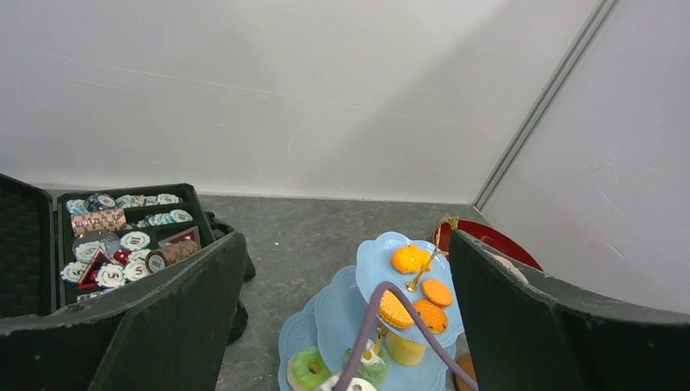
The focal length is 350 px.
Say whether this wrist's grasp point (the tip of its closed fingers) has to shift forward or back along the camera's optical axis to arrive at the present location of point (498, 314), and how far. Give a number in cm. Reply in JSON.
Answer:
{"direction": "back", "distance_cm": 4.9}

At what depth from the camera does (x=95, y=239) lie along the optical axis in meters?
0.515

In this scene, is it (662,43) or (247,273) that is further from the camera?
(662,43)

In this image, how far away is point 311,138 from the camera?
31.04 inches

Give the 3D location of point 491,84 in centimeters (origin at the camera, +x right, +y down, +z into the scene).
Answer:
(34.2, -27.4, 85.3)

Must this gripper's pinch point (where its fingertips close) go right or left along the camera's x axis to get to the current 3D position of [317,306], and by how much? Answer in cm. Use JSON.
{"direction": "left", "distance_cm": 4.1}

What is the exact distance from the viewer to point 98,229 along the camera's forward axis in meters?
0.526

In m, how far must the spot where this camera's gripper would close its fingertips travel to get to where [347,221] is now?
0.679

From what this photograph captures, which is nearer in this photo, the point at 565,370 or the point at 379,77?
the point at 565,370

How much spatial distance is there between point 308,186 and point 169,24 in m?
0.435

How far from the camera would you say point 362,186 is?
0.918m

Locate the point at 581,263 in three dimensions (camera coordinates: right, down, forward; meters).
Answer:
(0.546, 0.158, 0.825)

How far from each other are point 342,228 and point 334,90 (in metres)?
0.302

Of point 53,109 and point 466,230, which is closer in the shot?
point 53,109

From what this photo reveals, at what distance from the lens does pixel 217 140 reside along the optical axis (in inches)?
28.37

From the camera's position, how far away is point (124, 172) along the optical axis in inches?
27.46

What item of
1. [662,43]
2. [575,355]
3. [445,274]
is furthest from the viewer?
[662,43]

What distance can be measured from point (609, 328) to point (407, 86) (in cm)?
77.9

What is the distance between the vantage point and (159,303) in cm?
8.1

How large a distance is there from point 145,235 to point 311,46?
443mm

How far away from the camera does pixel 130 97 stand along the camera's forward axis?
621mm

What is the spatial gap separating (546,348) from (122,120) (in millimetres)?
748

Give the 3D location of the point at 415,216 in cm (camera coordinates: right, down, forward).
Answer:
(17.2, 5.2, 93.4)

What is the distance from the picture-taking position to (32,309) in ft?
1.387

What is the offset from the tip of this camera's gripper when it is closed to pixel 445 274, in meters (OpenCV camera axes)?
(0.124, 0.082, 0.303)

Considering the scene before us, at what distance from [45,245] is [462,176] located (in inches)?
36.55

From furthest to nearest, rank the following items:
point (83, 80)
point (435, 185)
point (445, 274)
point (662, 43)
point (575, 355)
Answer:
point (435, 185) > point (662, 43) > point (83, 80) > point (445, 274) > point (575, 355)
